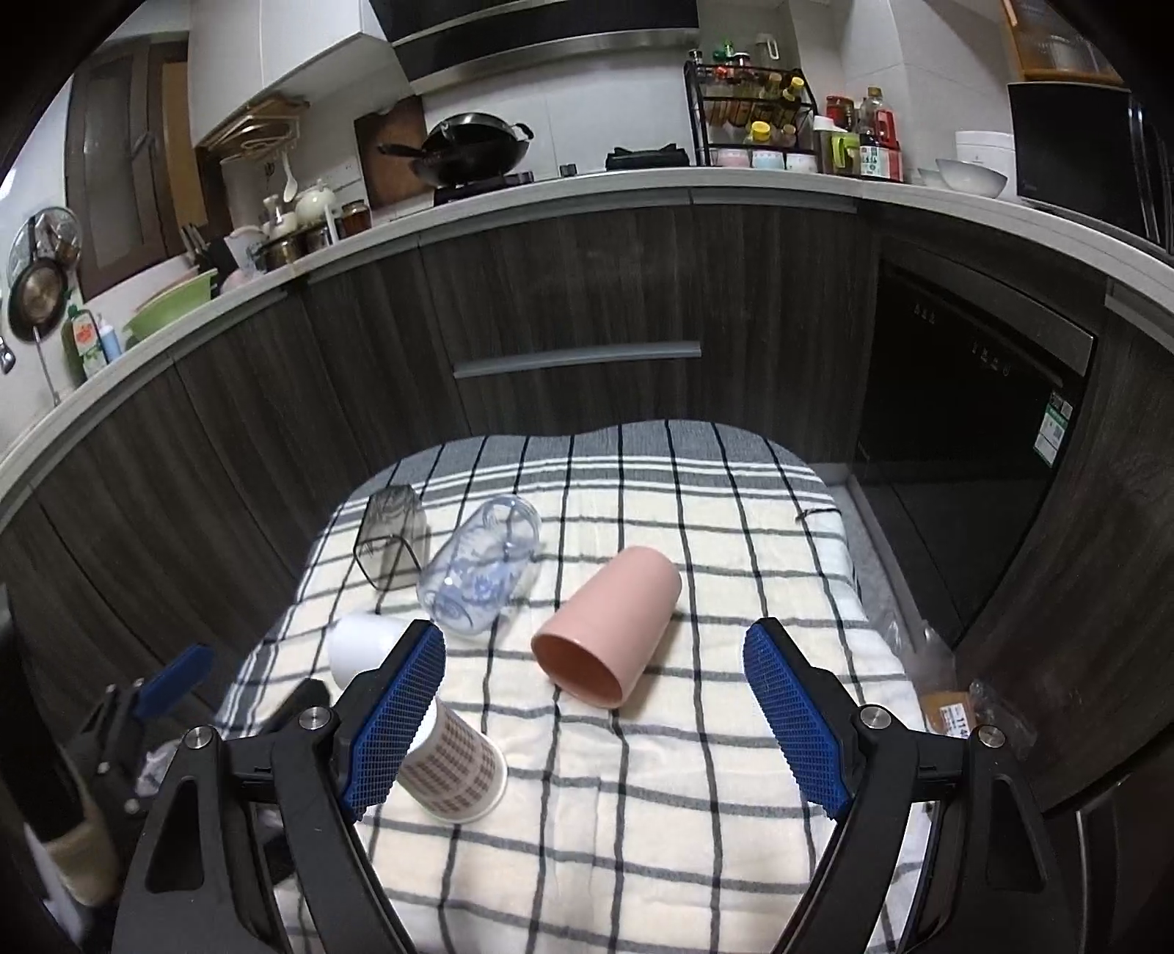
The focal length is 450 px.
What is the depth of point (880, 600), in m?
0.833
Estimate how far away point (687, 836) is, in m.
0.216
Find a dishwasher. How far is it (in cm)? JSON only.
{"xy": [960, 428], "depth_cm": 54.8}
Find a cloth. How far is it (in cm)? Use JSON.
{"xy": [654, 826], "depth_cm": 22.4}
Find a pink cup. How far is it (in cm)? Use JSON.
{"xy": [601, 641], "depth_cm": 26.5}
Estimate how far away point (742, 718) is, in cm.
27.5
